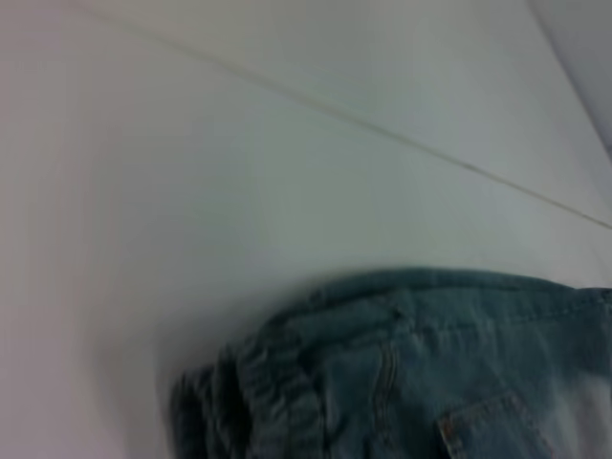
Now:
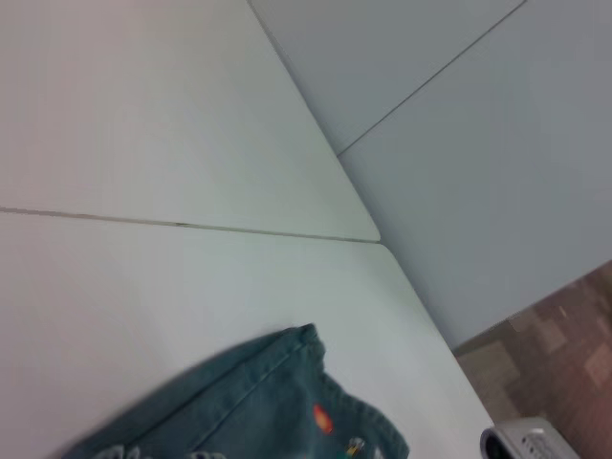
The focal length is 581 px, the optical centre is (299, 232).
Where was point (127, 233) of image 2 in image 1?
[430, 156]
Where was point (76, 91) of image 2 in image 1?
[394, 30]
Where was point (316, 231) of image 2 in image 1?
[587, 211]
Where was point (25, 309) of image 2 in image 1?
[359, 189]
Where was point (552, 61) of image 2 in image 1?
out of view
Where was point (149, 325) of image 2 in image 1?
[446, 238]
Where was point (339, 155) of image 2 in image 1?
[611, 147]
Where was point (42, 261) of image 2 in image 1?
[370, 157]
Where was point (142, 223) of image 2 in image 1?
[440, 152]
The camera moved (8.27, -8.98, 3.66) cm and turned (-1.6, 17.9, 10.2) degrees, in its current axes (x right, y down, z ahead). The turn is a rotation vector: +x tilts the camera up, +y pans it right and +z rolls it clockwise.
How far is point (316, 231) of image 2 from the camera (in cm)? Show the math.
In image 1: (587, 211)
Lens distortion: small
Corrected for the turn = (587, 211) rotated by (1.6, -17.9, -10.2) degrees = (378, 167)
Parallax in y = 167 − 231 = -64 px
Pixels from centre = 167 − 232 = -65 px
Depth = (focal length × move down − pixels from centre × move ahead) ÷ parallax = (581 × (-8.98) − (-65) × 3.66) ÷ (-64) = (-5217.38 − (-237.9)) ÷ (-64) = -4979.48 ÷ (-64) = 77.8 cm
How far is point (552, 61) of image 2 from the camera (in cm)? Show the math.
In image 1: out of view, so can't triangulate
Depth ≈ 81.0 cm
